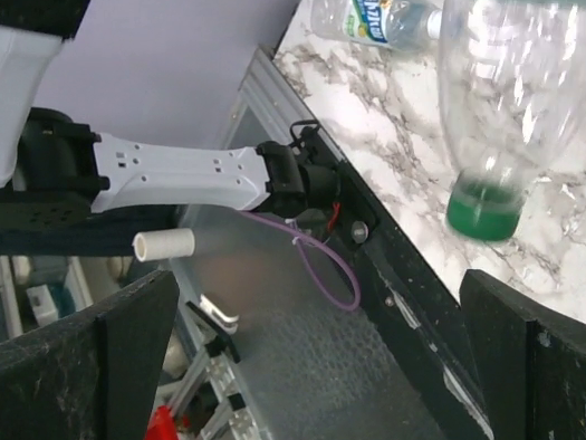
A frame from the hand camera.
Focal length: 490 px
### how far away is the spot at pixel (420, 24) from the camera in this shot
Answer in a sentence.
From where the picture was taken, the spot at pixel (420, 24) is about 51.5 cm away.

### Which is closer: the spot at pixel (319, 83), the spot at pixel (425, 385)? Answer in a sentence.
Between the spot at pixel (319, 83) and the spot at pixel (425, 385), the lens is nearest to the spot at pixel (425, 385).

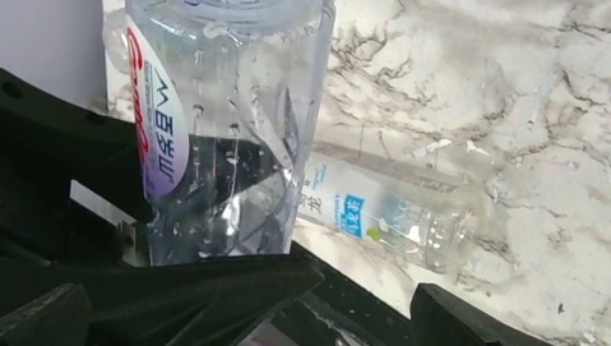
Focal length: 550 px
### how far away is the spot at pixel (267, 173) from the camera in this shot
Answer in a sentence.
From where the picture was taken, the spot at pixel (267, 173) is about 17.7 cm away.

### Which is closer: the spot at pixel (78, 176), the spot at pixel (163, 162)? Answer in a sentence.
Between the spot at pixel (78, 176) and the spot at pixel (163, 162), the lens is nearest to the spot at pixel (163, 162).

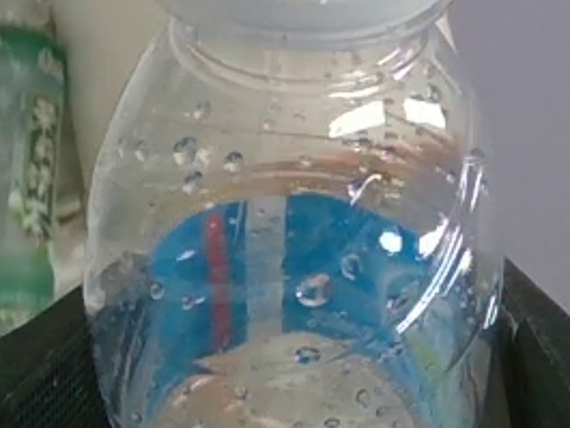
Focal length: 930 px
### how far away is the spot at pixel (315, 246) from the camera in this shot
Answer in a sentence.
From where the picture was taken, the spot at pixel (315, 246) is about 9.7 cm away.

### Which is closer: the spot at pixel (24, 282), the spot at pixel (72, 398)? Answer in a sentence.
Between the spot at pixel (24, 282) and the spot at pixel (72, 398), the lens is nearest to the spot at pixel (72, 398).

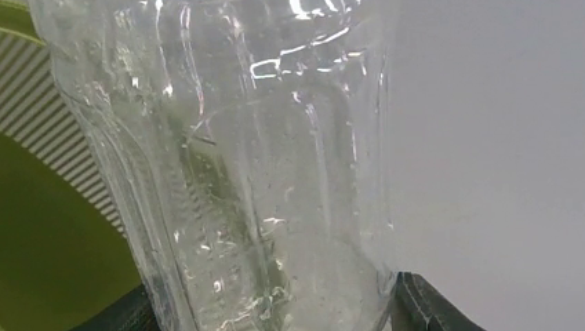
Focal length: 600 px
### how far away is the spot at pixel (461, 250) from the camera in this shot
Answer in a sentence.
From where the picture was taken, the spot at pixel (461, 250) is about 60.6 cm away.

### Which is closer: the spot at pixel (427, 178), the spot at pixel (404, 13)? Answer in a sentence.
Between the spot at pixel (427, 178) and the spot at pixel (404, 13), the lens is nearest to the spot at pixel (404, 13).

